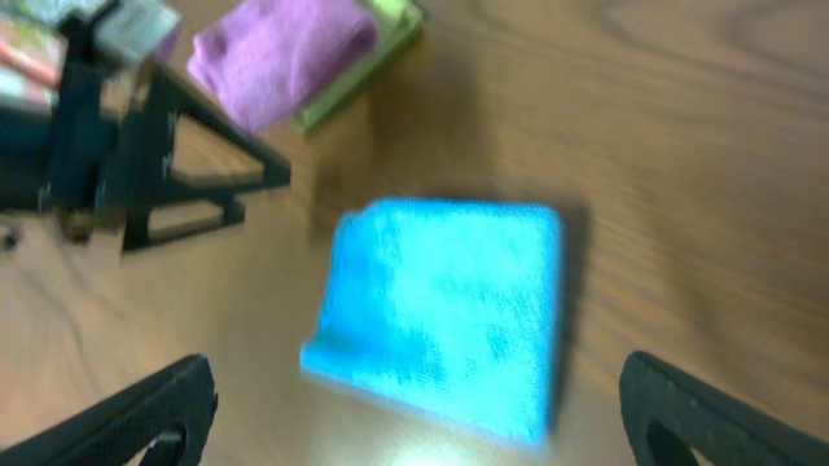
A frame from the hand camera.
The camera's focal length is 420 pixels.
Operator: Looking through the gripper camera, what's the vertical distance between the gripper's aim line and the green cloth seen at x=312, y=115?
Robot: 7 millimetres up.
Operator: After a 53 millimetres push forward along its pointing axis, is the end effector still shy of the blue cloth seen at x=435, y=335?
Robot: Yes.
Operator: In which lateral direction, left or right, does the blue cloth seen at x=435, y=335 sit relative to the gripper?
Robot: Right.
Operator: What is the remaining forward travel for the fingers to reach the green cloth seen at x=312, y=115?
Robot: 324 millimetres.
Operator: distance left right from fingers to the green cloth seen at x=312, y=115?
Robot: 93 millimetres to the left.
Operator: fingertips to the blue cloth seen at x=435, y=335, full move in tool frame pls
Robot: 14 millimetres to the right, 86 millimetres down and 125 millimetres forward.
